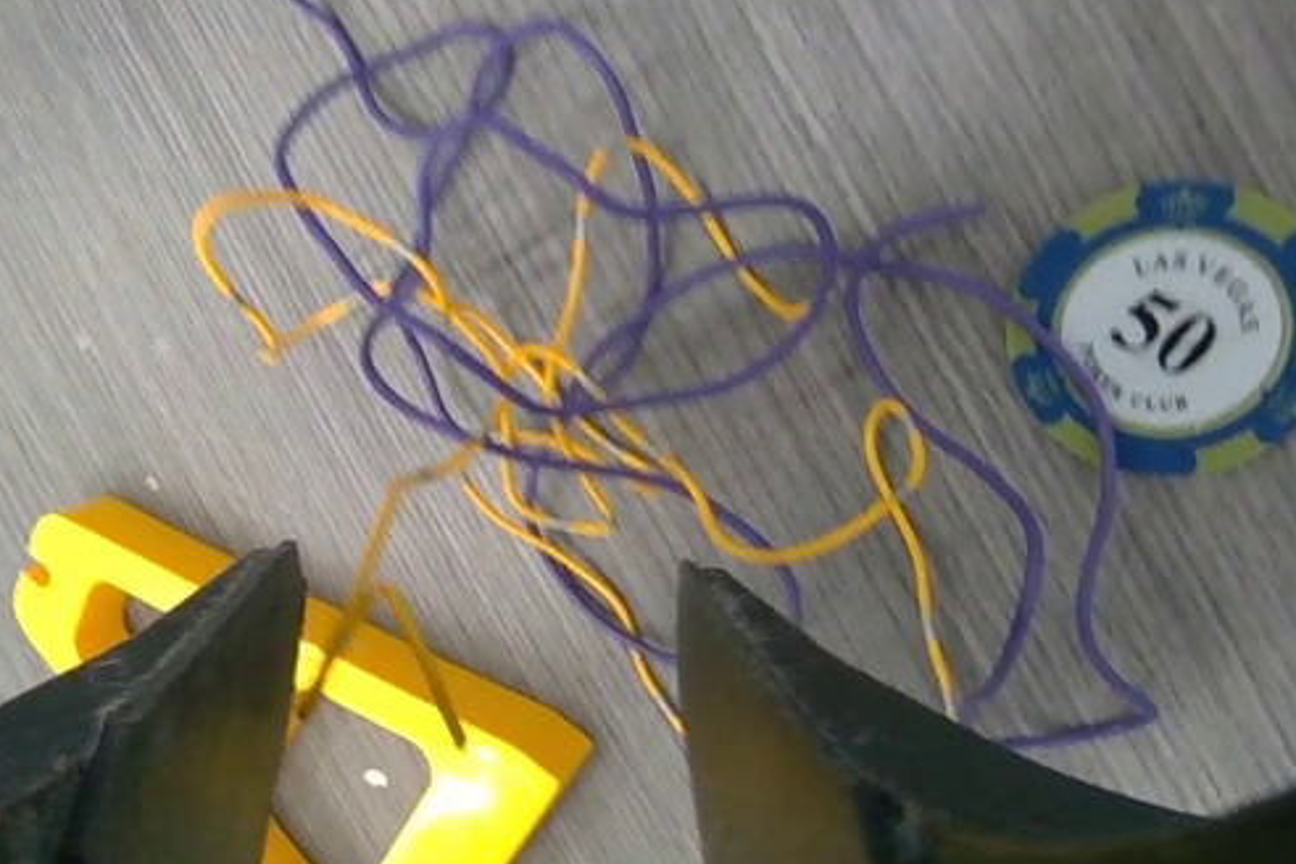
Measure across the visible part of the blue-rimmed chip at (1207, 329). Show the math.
Real span ≈ 3.9 cm
Edge pixels: (1125, 191), (1274, 442)
Apparent span = √((1274 − 1125)² + (442 − 191)²) = 292 px
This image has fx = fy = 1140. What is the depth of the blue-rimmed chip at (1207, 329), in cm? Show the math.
Distance = focal length × real span / apparent span = 1140 × 3.9 / 292 = 15.2 cm
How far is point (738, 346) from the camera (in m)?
0.18
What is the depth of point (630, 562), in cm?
20.2
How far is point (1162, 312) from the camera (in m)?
0.15
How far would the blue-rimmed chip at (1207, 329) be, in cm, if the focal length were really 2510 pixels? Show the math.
Distance = focal length × real span / apparent span = 2510 × 3.9 / 292 = 33.5 cm
